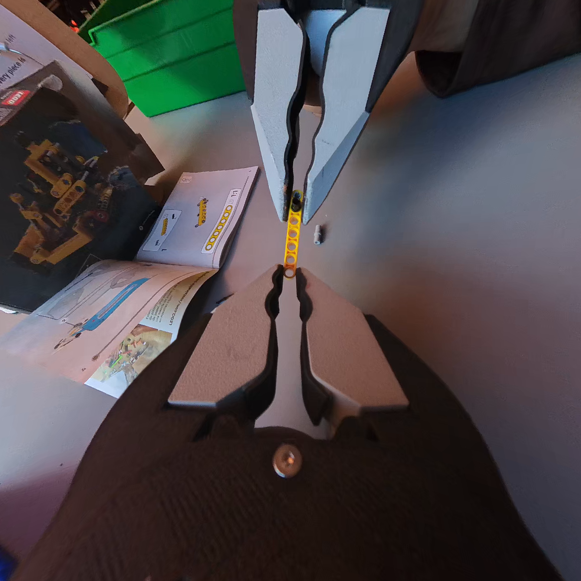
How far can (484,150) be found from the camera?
18.6 centimetres

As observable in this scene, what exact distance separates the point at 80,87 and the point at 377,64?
235 millimetres

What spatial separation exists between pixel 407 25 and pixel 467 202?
0.11m

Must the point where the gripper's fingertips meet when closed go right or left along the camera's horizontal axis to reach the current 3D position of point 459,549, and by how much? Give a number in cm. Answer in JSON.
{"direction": "right", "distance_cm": 2.8}

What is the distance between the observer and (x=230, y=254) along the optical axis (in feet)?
0.71

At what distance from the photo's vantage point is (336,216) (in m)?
0.20

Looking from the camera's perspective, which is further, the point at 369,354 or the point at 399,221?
the point at 399,221

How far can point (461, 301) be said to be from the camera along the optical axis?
0.485 feet

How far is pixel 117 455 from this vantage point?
0.177 ft

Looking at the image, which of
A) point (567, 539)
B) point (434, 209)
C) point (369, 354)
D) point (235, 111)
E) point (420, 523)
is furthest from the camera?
point (235, 111)

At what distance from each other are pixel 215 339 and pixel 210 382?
17 millimetres

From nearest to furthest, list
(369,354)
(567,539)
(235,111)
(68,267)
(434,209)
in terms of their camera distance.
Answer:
(369,354) < (567,539) < (434,209) < (68,267) < (235,111)

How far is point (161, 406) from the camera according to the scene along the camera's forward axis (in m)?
0.06

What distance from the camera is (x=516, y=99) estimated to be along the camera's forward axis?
7.73 inches

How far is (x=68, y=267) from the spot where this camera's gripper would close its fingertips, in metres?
0.19

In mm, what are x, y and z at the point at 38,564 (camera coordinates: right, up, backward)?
(-42, -46, -41)

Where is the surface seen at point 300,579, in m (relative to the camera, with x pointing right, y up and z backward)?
(0.001, -0.044, -0.037)

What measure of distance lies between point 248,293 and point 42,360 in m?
0.13

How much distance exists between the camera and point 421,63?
0.737 feet

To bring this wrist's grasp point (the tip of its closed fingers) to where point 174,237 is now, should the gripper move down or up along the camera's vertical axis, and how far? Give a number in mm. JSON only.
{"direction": "up", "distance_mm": 37}

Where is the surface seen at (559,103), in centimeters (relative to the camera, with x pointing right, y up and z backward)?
(20.2, 14.0, -18.3)

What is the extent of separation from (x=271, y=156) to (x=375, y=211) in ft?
0.32

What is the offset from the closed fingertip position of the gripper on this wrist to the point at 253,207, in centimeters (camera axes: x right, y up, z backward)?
(-3.5, 6.5, -8.1)

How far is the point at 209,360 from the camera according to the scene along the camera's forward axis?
0.08 metres

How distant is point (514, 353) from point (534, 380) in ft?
0.05

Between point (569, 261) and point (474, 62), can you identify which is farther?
point (474, 62)

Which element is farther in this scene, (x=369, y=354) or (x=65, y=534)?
(x=369, y=354)
